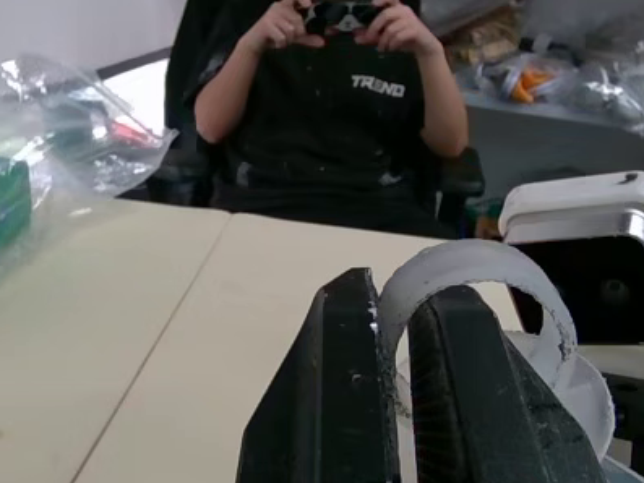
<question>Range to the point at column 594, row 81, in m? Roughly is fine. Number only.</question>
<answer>1.4</answer>
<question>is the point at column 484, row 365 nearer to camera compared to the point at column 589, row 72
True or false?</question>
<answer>true</answer>
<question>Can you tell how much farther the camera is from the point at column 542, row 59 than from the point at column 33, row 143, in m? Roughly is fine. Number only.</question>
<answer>0.9</answer>
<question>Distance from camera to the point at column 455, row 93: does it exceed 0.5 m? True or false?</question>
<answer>true</answer>
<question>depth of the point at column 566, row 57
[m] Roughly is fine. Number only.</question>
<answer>1.5</answer>
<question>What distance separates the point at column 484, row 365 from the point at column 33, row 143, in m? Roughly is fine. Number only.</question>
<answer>0.6</answer>
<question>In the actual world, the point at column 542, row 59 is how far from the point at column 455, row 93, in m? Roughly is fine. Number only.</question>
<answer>0.6</answer>
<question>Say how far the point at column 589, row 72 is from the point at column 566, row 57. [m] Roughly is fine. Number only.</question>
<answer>0.1</answer>
